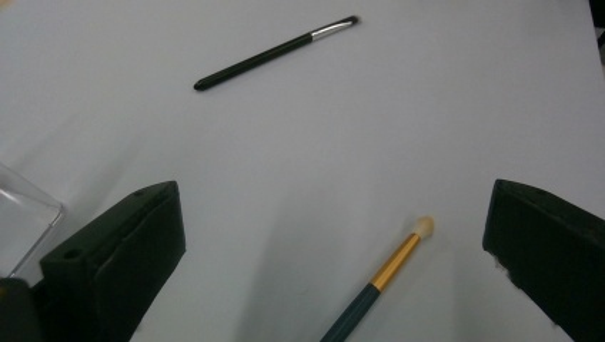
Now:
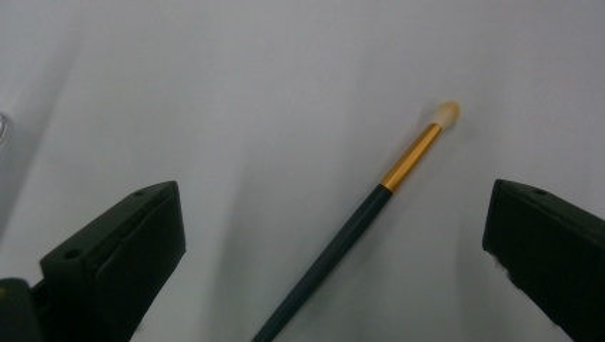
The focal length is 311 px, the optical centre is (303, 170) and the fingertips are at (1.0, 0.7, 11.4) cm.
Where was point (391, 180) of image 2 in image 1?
[379, 280]
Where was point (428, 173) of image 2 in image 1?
[412, 276]
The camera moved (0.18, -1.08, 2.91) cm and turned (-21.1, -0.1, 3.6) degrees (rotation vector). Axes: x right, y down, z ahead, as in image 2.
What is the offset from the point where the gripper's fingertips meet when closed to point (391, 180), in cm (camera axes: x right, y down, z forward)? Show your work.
Match in image 1: (379, 280)
Lens distortion: small
With the camera's turn undone = (379, 280) rotated by (21.1, 0.1, -3.6) degrees = (378, 157)
Disparity in y = 157 − 180 = -23 px
Pixels from centre = 157 − 170 = -13 px
Depth = (focal length × move down − pixels from centre × move ahead) / disparity = (311 × (-1.08) − (-13) × 2.91) / (-23) = (-335.88 − (-37.83)) / (-23) = -298.05 / (-23) = 13.0 cm
Right of the camera = (x − centre x) × depth / focal length = (391 − 303) × 13.0 / 311 = 3.7 cm
Down from the camera = (y − centre y) × depth / focal length = (180 − 170) × 13.0 / 311 = 0.4 cm
From the fingertips = (right, down, depth) − fingertips = (3.7, 0.4, 13.0) − (1.0, 0.7, 11.4) = (2.7, -0.3, 1.6) cm
Between the fingers? no
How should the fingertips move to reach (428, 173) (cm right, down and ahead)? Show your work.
Match in image 1: (412, 276)
Lens distortion: small
With the camera's turn undone = (412, 276) rotated by (21.1, 0.1, -3.6) degrees = (410, 151)
Disparity in y = 151 − 173 = -22 px
Pixels from centre = 151 − 170 = -19 px
Depth = (focal length × move down − pixels from centre × move ahead) / disparity = (311 × (-1.08) − (-19) × 2.91) / (-22) = (-335.88 − (-55.29)) / (-22) = -280.59 / (-22) = 12.8 cm
Right of the camera = (x − centre x) × depth / focal length = (428 − 303) × 12.8 / 311 = 5.1 cm
Down from the camera = (y − centre y) × depth / focal length = (173 − 170) × 12.8 / 311 = 0.1 cm
From the fingertips = (right, down, depth) − fingertips = (5.1, 0.1, 12.8) − (1.0, 0.7, 11.4) = (4.1, -0.6, 1.4) cm
Between the fingers? no
